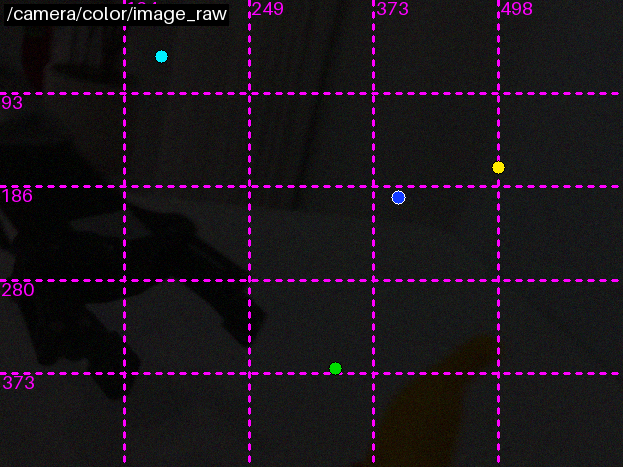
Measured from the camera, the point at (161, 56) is 1.78 metres away.
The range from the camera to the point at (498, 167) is 0.68 metres.
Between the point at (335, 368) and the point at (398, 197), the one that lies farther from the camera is the point at (398, 197).
